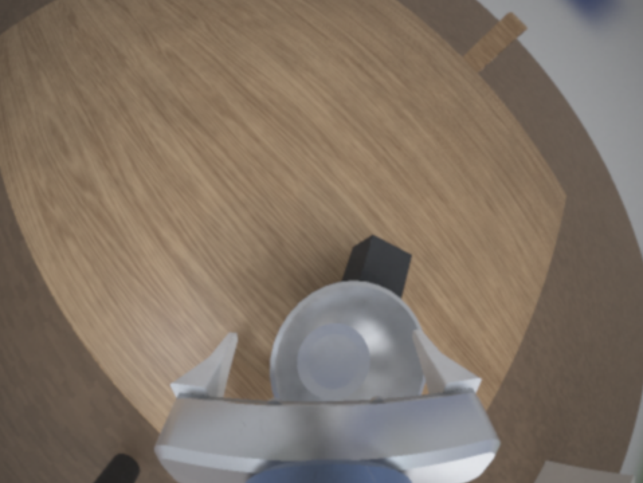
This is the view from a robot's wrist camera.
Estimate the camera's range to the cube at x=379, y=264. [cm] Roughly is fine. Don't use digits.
twenty-one centimetres

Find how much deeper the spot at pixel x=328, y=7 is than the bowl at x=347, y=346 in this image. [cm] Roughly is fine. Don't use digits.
thirteen centimetres

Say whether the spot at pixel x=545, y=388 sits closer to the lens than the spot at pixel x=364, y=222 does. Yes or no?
no

